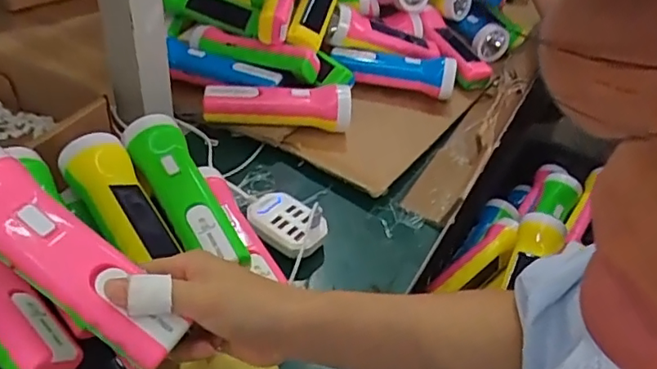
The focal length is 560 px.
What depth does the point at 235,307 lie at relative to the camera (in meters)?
0.328

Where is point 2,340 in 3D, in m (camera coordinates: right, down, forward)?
(-0.201, 0.096, 0.348)

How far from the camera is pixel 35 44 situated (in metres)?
0.765

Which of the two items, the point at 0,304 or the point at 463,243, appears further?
the point at 463,243

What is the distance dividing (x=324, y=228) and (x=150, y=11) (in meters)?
0.247

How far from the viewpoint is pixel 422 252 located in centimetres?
54.5

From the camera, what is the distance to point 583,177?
809 mm

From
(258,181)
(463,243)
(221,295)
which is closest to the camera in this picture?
(221,295)

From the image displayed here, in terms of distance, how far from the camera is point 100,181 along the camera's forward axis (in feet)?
1.415

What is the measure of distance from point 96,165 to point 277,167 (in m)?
0.216

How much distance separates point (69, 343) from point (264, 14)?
0.409 m

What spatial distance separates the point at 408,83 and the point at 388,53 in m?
0.048

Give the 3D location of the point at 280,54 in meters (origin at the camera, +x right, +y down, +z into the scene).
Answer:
(-0.056, -0.152, 0.657)

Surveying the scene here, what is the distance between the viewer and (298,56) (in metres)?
0.648

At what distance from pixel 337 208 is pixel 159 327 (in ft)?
0.916

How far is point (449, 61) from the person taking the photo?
69.5 cm

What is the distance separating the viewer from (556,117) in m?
1.087

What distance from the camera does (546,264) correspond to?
0.391m

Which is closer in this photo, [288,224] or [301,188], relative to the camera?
[288,224]

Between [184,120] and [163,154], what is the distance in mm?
186

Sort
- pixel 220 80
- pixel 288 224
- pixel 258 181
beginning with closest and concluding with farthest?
pixel 288 224, pixel 258 181, pixel 220 80

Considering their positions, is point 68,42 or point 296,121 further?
point 68,42

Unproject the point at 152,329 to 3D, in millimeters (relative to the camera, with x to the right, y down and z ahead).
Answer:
(-99, 82, 319)
